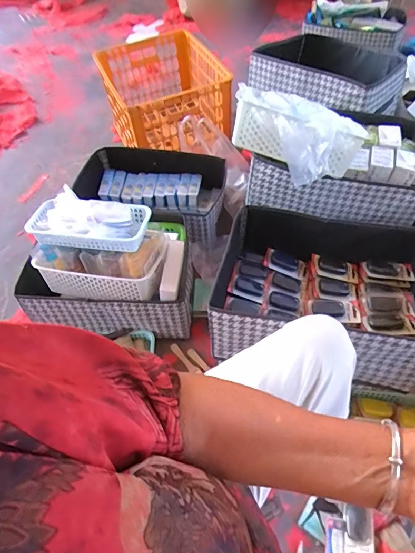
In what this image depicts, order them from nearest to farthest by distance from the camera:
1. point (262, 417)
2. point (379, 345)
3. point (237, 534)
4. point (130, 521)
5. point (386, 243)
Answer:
point (130, 521), point (237, 534), point (262, 417), point (379, 345), point (386, 243)

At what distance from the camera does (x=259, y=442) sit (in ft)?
0.93

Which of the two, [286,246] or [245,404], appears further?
[286,246]

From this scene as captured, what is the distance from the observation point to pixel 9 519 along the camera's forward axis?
144mm

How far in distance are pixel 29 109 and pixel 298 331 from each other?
1899mm

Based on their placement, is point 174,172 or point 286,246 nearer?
point 286,246

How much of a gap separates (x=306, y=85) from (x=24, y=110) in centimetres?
145.6

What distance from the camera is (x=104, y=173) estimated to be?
123.1 centimetres

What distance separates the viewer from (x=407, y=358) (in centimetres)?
66.0

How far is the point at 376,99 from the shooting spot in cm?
105.3

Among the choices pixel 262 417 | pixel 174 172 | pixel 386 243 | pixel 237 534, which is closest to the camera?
pixel 237 534

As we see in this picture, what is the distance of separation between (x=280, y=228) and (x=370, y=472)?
645 millimetres

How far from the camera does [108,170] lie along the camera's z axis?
4.067 feet

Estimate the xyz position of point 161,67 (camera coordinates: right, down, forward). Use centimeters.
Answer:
(-20.9, -95.7, 171.1)

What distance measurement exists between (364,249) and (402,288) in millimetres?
120

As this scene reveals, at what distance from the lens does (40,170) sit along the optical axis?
1486mm

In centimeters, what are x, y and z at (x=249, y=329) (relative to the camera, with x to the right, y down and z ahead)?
(7.7, 9.6, 68.1)

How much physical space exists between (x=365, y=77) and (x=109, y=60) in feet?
3.67

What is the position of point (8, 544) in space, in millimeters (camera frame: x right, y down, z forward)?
(-75, 101, 141)

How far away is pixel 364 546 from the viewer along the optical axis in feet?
2.30

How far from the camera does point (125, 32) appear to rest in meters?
2.46

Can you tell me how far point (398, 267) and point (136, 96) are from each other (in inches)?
59.15

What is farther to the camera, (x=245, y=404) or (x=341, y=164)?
(x=341, y=164)
